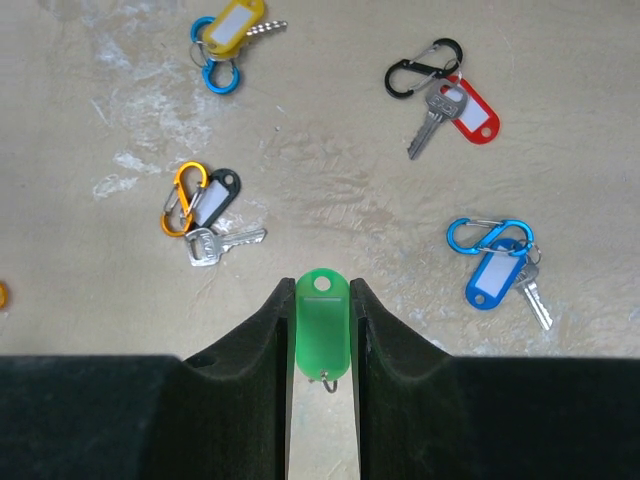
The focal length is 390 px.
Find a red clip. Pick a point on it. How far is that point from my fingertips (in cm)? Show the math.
Where the fingertips would meet: pixel (323, 287), depth ≈ 15.0 cm
Red clip: pixel (478, 124), depth ≈ 24.3 cm
Forward = object depth - fingertip depth = 24.3 - 15.0 = 9.3 cm
Right of the fingertips ≈ 9.6 cm
Down from the fingertips ≈ -9.1 cm
Straight-line distance = √(forward² + right² + down²) = √(9.3² + 9.6² + (-9.1)²) = 16.2 cm
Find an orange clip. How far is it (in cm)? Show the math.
Position in the image: (187, 204)
Opposite edges: (169, 235), (198, 163)
Apparent size = √((198 - 169)² + (235 - 163)²) = 78 px
Real size ≈ 5.1 cm
Distance from the camera = focal length × real size / apparent size = 390 × 5.1 / 78 = 25.5 cm
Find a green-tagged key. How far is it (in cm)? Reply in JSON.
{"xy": [323, 347], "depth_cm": 15.4}
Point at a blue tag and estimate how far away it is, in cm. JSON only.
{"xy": [492, 280], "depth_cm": 24.4}
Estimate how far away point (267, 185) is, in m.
0.256
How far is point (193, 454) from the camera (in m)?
0.046
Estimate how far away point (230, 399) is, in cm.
5.0
